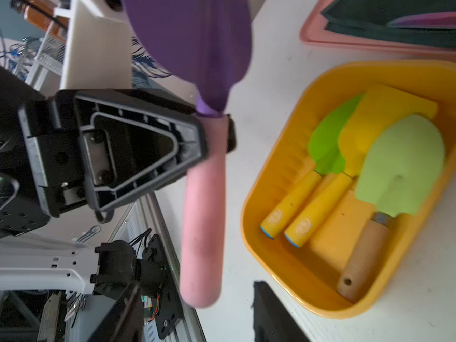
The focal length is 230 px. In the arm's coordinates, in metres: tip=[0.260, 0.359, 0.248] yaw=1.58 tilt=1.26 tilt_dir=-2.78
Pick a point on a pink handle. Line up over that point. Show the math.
Pink handle: at (204, 216)
Spot straight below the gripper: (370, 325)
Error right in the picture ≈ 0.008 m (measured parallel to the ground, though from here the point appears left of the landing spot)
Error up in the picture ≈ 0.028 m
Picture right, in the arm's axes = (cos(yaw), sin(yaw)) = (cos(1.58), sin(1.58)) = (-0.009, 1.000)
Picture up, in the arm's axes = (-sin(yaw), cos(yaw)) = (-1.000, -0.009)
Move = error right · picture right + error up · picture up = 0.008 · (-0.009, 1.000) + 0.028 · (-1.000, -0.009) = (-0.028, 0.008) m
Goal = tip + move = (0.260, 0.359) + (-0.028, 0.008) = (0.232, 0.367) m
Distance to move = √((-0.028)² + 0.008²) = 0.029 m
Lined up already (within 0.02 m)? 0.029 ≥ 0.02, so no
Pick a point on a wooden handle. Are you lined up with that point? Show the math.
Wooden handle: at (356, 276)
Spot straight below the gripper: (370, 325)
Error right in the picture ≈ 0.008 m (measured parallel to the ground, though from here the point appears left of the landing spot)
Error up in the picture ≈ 0.037 m
Picture right, in the arm's axes = (cos(yaw), sin(yaw)) = (cos(1.58), sin(1.58)) = (-0.009, 1.000)
Picture up, in the arm's axes = (-sin(yaw), cos(yaw)) = (-1.000, -0.009)
Move = error right · picture right + error up · picture up = 0.008 · (-0.009, 1.000) + 0.037 · (-1.000, -0.009) = (-0.037, 0.008) m
Goal = tip + move = (0.260, 0.359) + (-0.037, 0.008) = (0.223, 0.367) m
Distance to move = √((-0.037)² + 0.008²) = 0.038 m
Lined up (within 0.02 m)? 0.038 ≥ 0.02, so no
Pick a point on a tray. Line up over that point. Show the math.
Tray: at (306, 269)
Spot straight below the gripper: (370, 325)
Error right in the picture ≈ -0.044 m
Error up in the picture ≈ 0.053 m
Picture right, in the arm's axes = (cos(yaw), sin(yaw)) = (cos(1.58), sin(1.58)) = (-0.009, 1.000)
Picture up, in the arm's axes = (-sin(yaw), cos(yaw)) = (-1.000, -0.009)
Move = error right · picture right + error up · picture up = -0.044 · (-0.009, 1.000) + 0.053 · (-1.000, -0.009) = (-0.053, -0.044) m
Goal = tip + move = (0.260, 0.359) + (-0.053, -0.044) = (0.207, 0.315) m
Distance to move = √((-0.053)² + (-0.044)²) = 0.069 m
Lined up already (within 0.02 m)? 0.069 ≥ 0.02, so no
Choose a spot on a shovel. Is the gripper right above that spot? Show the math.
Shovel: at (404, 161)
Spot straight below the gripper: (370, 325)
Error right in the picture ≈ 0.088 m
Error up in the picture ≈ 0.125 m
Picture right, in the arm's axes = (cos(yaw), sin(yaw)) = (cos(1.58), sin(1.58)) = (-0.009, 1.000)
Picture up, in the arm's axes = (-sin(yaw), cos(yaw)) = (-1.000, -0.009)
Move = error right · picture right + error up · picture up = 0.088 · (-0.009, 1.000) + 0.125 · (-1.000, -0.009) = (-0.126, 0.087) m
Goal = tip + move = (0.260, 0.359) + (-0.126, 0.087) = (0.134, 0.446) m
Distance to move = √((-0.126)² + 0.087²) = 0.153 m
Lined up (within 0.02 m)? 0.153 ≥ 0.02, so no
